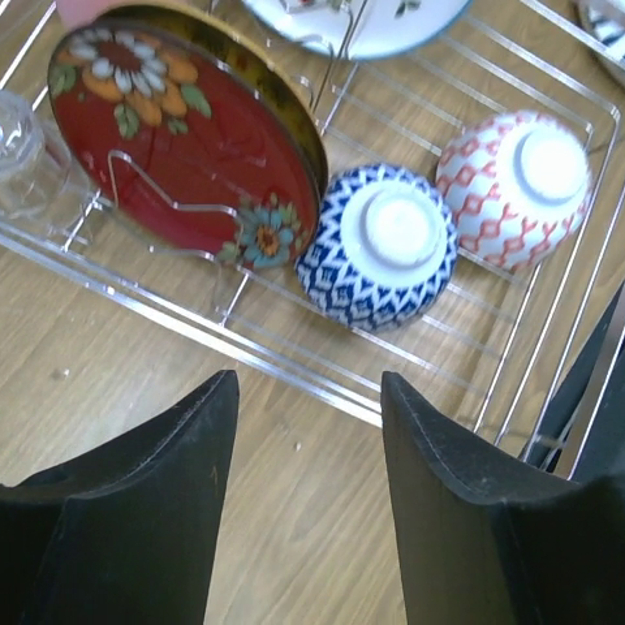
Does the right half of the photo contain more or less of the dish rack @ (x=473, y=354) than the left half?
a: more
b: less
Answer: a: more
If the image is split into two equal columns numbered 0 and 1 from the left, which holds the red plate @ (x=134, y=90), column 0 or column 1?
a: column 1
b: column 0
Answer: b: column 0
If I flick the dish rack @ (x=473, y=354) sideways toward whichever left-or-right border of the image is farthest, does it go right or left?
a: left
b: right
Answer: a: left
Suppose a toy car drives from the red plate @ (x=134, y=90) straight to the photo's right side. Does it have to cross the middle of the photo?
a: yes
b: no
Answer: a: yes
